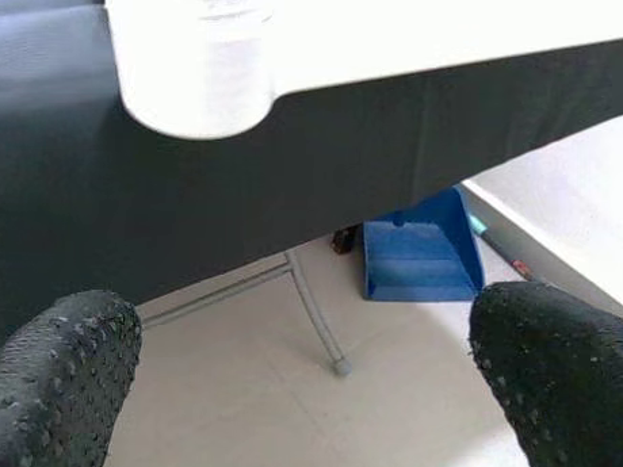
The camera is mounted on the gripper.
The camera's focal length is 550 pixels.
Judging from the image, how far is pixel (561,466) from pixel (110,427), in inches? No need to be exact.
~3 inches.
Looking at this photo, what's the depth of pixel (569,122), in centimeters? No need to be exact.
~50 centimeters.
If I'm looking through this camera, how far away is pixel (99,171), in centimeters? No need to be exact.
~25 centimeters.
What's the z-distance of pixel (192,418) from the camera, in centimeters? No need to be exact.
~84 centimeters.
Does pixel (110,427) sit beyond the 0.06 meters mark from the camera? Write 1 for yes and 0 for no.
1
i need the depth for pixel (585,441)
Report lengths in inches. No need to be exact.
~3 inches.
